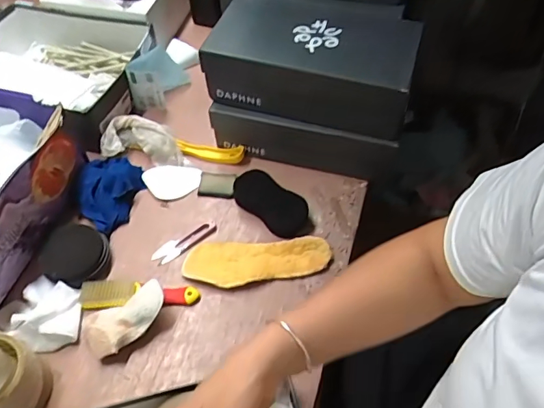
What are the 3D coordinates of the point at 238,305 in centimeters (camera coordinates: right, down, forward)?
(-4.6, 13.9, 62.6)

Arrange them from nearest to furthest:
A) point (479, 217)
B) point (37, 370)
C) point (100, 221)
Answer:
point (479, 217) < point (37, 370) < point (100, 221)

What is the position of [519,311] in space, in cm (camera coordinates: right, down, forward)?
(15.0, 6.5, 27.9)

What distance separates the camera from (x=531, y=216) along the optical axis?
28.4 cm

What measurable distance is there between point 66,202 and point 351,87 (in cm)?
46.5

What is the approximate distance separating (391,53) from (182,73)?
41.4 cm

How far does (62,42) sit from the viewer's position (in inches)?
37.03

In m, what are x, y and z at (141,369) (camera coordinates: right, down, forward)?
(-0.166, 0.211, 0.583)

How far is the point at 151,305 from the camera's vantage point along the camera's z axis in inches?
23.20

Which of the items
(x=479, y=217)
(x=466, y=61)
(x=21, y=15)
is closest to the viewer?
(x=479, y=217)

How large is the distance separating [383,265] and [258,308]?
0.247 metres

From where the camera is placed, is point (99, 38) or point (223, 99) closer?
point (223, 99)

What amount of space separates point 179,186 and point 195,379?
12.09 inches

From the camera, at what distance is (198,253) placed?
2.164 feet

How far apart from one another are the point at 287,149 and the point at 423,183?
0.565m

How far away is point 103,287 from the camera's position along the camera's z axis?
0.630m

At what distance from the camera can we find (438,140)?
115.2 cm

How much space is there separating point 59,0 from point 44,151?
406 mm

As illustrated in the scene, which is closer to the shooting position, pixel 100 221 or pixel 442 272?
pixel 442 272

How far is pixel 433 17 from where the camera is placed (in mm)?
999

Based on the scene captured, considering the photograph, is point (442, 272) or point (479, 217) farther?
point (442, 272)

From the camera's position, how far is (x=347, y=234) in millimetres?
694

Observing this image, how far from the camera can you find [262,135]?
0.735m
